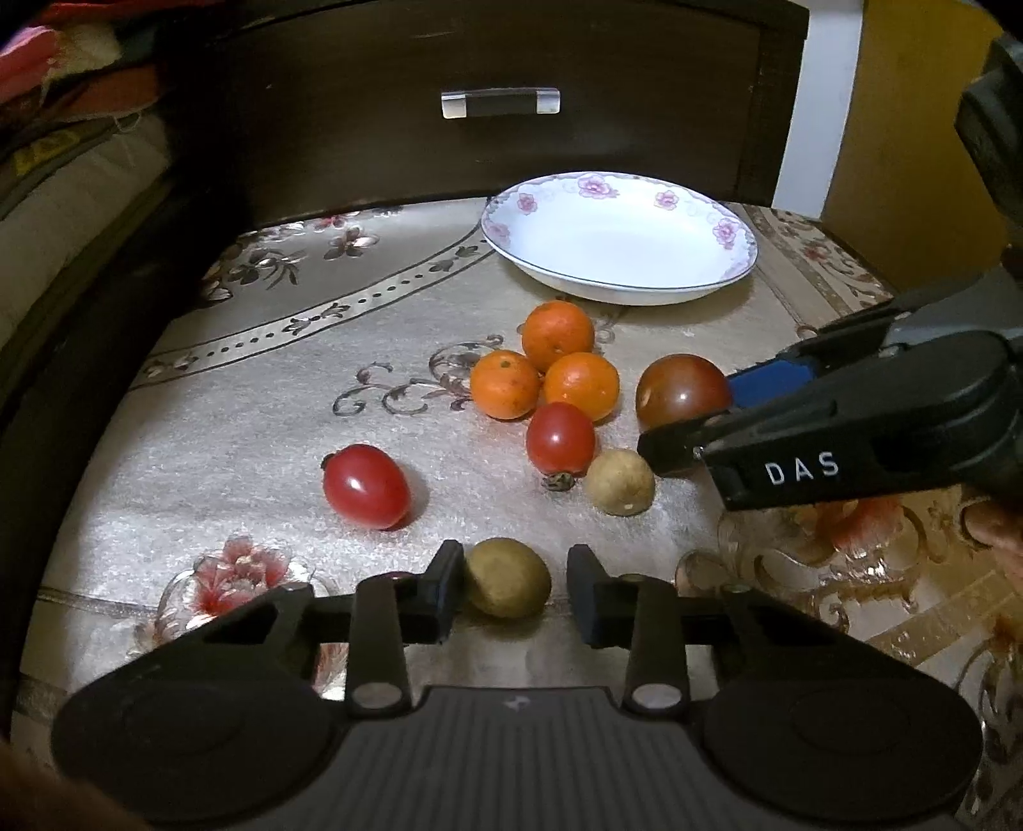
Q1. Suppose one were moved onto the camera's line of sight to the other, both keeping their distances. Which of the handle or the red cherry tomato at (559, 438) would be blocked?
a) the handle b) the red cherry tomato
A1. a

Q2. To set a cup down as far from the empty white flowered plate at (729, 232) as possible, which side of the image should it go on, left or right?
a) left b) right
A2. a

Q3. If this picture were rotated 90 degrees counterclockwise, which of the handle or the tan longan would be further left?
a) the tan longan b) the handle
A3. b

